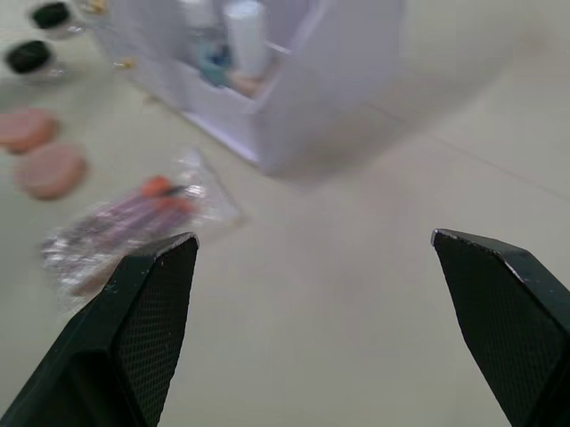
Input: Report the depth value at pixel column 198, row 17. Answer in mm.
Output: 255 mm
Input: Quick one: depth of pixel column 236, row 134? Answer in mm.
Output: 297 mm
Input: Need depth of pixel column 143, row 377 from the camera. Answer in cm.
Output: 6.4 cm
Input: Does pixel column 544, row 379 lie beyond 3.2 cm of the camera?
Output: yes
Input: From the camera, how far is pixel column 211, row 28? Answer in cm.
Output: 25.8 cm
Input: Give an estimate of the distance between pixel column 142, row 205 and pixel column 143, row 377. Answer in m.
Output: 0.249 m
